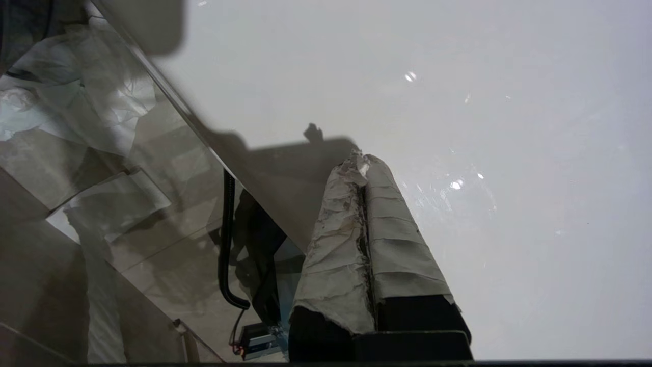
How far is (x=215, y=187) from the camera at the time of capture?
29.27 inches

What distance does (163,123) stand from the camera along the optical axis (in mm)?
646

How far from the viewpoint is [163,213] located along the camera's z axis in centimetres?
71.1

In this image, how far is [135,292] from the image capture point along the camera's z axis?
733mm

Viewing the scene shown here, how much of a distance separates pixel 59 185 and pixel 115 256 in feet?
0.61

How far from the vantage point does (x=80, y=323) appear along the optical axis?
19.62 inches

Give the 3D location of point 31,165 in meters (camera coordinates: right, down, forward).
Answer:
(-0.504, -0.032, 0.555)

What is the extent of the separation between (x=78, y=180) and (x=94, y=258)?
0.15 meters

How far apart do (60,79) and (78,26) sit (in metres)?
0.09

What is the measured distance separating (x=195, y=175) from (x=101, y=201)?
0.18m

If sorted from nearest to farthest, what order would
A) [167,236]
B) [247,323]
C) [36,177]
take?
1. [36,177]
2. [167,236]
3. [247,323]

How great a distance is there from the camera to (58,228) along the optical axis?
1.910 feet

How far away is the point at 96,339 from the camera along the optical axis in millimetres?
513

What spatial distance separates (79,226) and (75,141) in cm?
16.5

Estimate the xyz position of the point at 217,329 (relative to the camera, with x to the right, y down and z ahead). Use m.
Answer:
(-0.305, 0.396, 0.902)

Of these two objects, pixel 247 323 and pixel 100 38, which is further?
pixel 247 323

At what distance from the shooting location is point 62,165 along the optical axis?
58.2cm

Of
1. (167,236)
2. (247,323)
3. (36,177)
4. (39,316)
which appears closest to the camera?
(39,316)

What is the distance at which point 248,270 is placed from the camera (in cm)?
82.3

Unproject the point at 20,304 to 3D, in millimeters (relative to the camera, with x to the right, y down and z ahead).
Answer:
(-393, 153, 416)

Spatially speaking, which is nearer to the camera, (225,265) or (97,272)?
(97,272)

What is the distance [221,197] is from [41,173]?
1.048ft

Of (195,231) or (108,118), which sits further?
(195,231)
